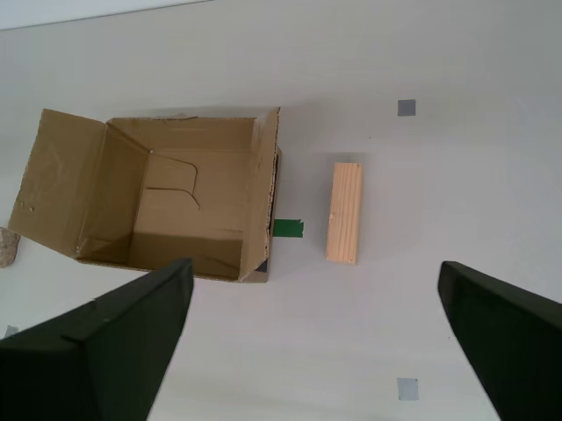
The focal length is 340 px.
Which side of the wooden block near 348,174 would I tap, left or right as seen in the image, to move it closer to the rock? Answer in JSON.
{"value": "right"}

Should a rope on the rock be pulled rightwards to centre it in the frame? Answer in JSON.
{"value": "yes"}

